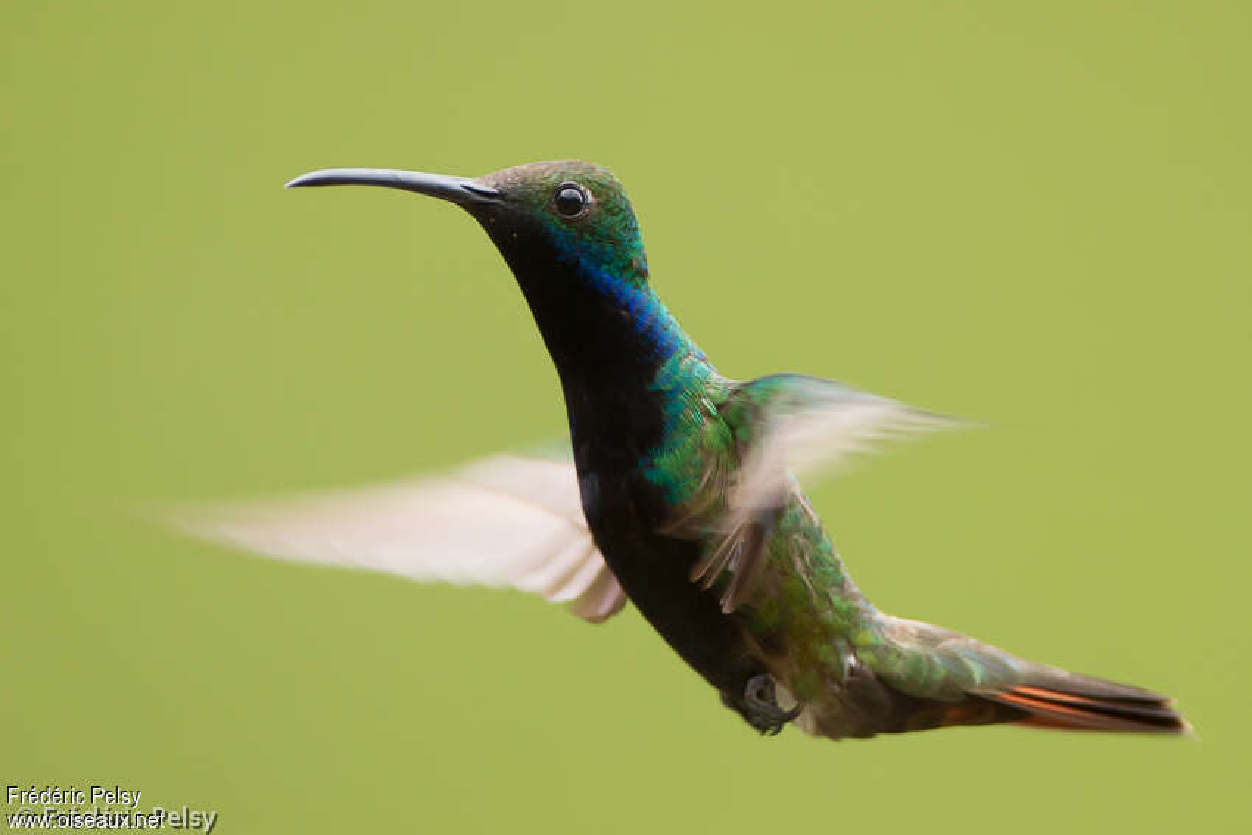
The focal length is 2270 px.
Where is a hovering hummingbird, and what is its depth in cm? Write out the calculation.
Location: (678, 499)
Opposite edges: (287, 183), (1186, 728)
Apparent size = sqrt((1186 - 287)**2 + (728 - 183)**2) = 1051 px
True size ~ 11.2 cm
Depth = focal length * true size / apparent size = 2270 * 11.2 / 1051 = 24.2 cm
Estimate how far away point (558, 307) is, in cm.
23.2
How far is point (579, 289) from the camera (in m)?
0.23
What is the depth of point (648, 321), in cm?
23.9
